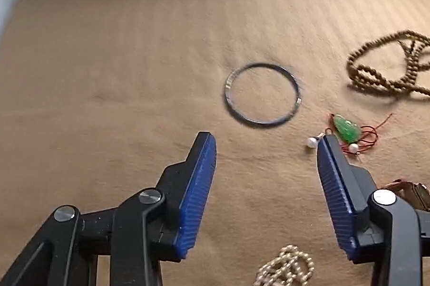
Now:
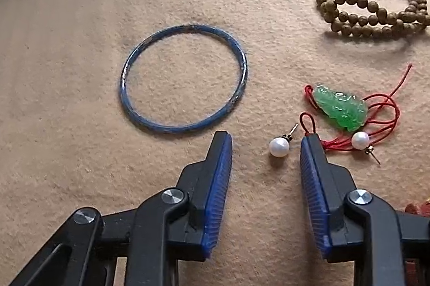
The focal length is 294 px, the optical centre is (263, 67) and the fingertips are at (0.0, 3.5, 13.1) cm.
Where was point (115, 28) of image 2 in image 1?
[219, 52]
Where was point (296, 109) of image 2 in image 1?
[323, 124]
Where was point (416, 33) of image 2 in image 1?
[403, 95]
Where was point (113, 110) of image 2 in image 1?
[220, 105]
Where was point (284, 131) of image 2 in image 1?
[315, 134]
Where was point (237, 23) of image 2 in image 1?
[298, 68]
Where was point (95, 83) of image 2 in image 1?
[207, 87]
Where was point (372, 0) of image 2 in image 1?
[380, 70]
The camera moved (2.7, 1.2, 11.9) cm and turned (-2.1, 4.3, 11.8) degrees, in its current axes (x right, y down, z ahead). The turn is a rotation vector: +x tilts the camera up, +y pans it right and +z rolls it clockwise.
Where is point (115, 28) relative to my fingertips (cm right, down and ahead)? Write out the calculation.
In image 1: (219, 52)
Lens distortion: too large to triangulate
Depth ≈ 17.1 cm
Right of the camera ≈ -9.5 cm
Down from the camera ≈ -2.5 cm
From the fingertips = (right, down, depth) − fingertips = (-9.5, -2.5, 17.1) − (0.0, 3.5, 13.1) = (-9.5, -6.0, 4.0) cm
Would the fingertips close on that exact spot? no
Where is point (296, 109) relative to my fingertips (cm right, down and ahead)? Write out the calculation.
In image 1: (323, 124)
Lens distortion: too large to triangulate
Depth ≈ 13.9 cm
Right of the camera = (x − centre x) × depth ÷ focal length = (296 − 263) × 13.9 ÷ 294 = 1.6 cm
Down from the camera = (y − centre y) × depth ÷ focal length = (109 − 67) × 13.9 ÷ 294 = 2.0 cm
From the fingertips = (right, down, depth) − fingertips = (1.6, 2.0, 13.9) − (0.0, 3.5, 13.1) = (1.6, -1.5, 0.8) cm
Would the fingertips close on that exact spot? maybe
